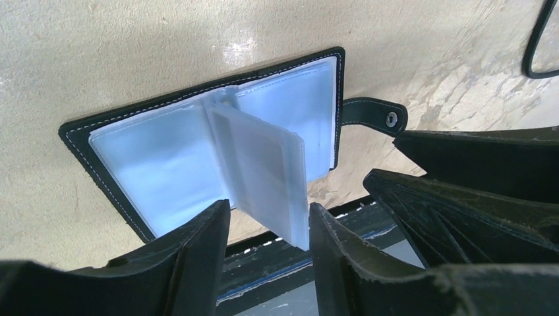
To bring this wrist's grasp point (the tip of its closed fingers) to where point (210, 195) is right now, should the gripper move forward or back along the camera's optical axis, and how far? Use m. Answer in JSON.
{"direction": "forward", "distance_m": 0.043}

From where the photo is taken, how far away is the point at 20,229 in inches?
6.14

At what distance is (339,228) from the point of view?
10.4cm

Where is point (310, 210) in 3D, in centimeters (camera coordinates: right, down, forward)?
(1.3, 2.4, 13.6)

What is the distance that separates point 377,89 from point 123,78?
16.5 cm

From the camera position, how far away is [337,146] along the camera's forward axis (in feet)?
0.725

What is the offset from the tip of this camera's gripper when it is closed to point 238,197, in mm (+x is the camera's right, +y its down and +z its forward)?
(-23, 1, 42)

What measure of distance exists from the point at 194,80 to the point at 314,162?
0.350 ft

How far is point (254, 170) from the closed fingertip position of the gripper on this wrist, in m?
0.022

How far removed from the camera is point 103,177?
150 millimetres

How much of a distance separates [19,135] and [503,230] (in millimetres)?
213

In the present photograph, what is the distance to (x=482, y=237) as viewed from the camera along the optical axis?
121 millimetres

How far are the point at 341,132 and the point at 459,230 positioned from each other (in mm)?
114

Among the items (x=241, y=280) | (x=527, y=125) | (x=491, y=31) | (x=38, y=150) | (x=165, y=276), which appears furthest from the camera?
(x=527, y=125)

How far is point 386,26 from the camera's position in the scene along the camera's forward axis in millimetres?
179

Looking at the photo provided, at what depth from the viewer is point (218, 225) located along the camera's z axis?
11.8cm

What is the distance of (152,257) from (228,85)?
10.3 centimetres

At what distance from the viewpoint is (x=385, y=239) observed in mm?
379

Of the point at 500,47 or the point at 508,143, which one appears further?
the point at 500,47

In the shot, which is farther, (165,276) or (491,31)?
(491,31)

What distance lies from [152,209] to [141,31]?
0.343 feet

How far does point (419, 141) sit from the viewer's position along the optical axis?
16.7 centimetres

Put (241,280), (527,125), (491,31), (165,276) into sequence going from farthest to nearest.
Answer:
(527,125), (241,280), (491,31), (165,276)

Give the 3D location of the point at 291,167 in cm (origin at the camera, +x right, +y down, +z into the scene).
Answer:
(0.4, 0.3, 13.3)

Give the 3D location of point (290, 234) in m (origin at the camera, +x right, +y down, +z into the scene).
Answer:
(0.004, 0.042, 0.161)

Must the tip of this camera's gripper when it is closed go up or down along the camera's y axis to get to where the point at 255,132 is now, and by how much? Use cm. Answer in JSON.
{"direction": "up", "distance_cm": 3.8}

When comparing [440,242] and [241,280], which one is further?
[241,280]
